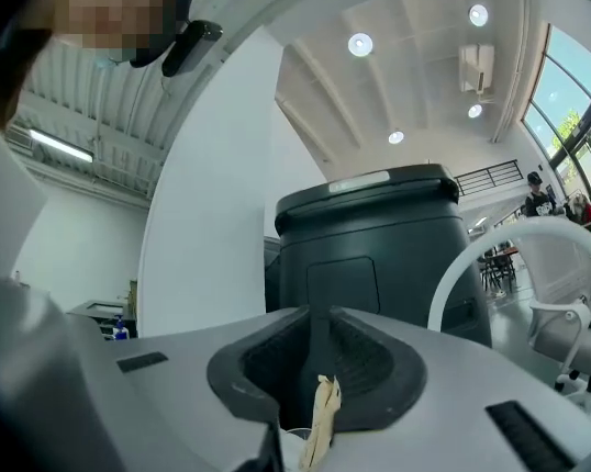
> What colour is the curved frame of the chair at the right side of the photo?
White
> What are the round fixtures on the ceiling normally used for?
They are used to light the room.
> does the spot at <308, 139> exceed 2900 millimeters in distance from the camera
yes
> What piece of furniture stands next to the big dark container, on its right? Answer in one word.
Chair
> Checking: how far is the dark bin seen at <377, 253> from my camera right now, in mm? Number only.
327
